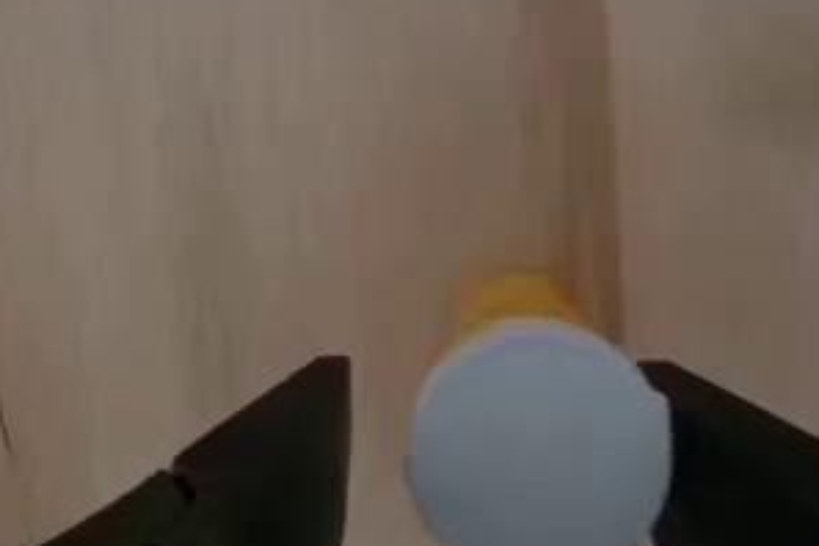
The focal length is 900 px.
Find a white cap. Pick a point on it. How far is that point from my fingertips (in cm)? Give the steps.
Where the fingertips would meet: pixel (505, 409), depth: about 11.0 cm
White cap: pixel (541, 439), depth: about 8.8 cm
Forward = object depth - fingertip depth = 8.8 - 11.0 = -2.2 cm
Right of the fingertips: about 0.2 cm
Down from the fingertips: about -0.1 cm
Distance = sqrt(forward^2 + right^2 + down^2) = sqrt((-2.2)^2 + 0.2^2 + (-0.1)^2) = 2.2 cm
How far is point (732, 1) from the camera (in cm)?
14.7
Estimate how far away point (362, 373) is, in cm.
15.6
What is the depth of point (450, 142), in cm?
15.1
